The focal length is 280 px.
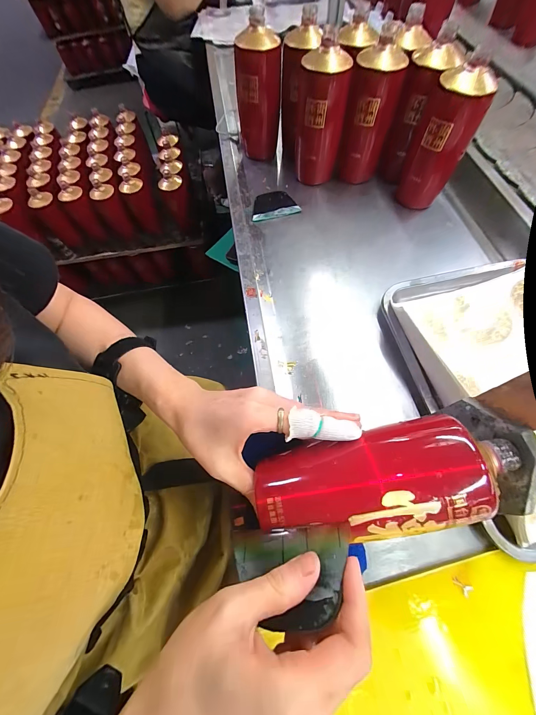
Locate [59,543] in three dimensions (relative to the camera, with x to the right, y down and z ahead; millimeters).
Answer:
(-106, 94, 142)

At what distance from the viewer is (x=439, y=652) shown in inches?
9.87

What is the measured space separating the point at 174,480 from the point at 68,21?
263.9 centimetres

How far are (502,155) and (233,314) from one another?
0.94 metres

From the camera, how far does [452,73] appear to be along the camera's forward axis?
1.348ft

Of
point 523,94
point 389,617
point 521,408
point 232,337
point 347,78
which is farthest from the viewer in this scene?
point 232,337

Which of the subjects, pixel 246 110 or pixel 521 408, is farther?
pixel 246 110

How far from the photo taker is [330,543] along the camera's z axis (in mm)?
196

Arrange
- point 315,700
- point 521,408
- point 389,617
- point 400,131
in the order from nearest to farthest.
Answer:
point 315,700 → point 521,408 → point 389,617 → point 400,131

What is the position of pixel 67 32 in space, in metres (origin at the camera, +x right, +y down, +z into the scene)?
(-1.154, -1.870, 1.604)

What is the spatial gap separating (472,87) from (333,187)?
0.24 m

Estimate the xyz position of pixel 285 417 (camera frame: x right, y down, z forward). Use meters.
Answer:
(0.014, 0.048, 0.223)

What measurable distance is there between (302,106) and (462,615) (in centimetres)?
77.0

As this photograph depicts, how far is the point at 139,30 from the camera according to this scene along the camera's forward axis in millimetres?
955

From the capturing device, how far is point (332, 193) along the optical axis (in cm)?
57.6

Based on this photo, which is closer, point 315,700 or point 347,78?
point 315,700

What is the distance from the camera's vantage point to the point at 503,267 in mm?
420

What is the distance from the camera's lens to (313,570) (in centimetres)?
17.7

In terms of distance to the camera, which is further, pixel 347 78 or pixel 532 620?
pixel 347 78

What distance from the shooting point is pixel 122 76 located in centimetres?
194.0

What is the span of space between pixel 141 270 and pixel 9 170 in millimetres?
510

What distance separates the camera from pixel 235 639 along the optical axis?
0.16 meters

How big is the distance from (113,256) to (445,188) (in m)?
1.05
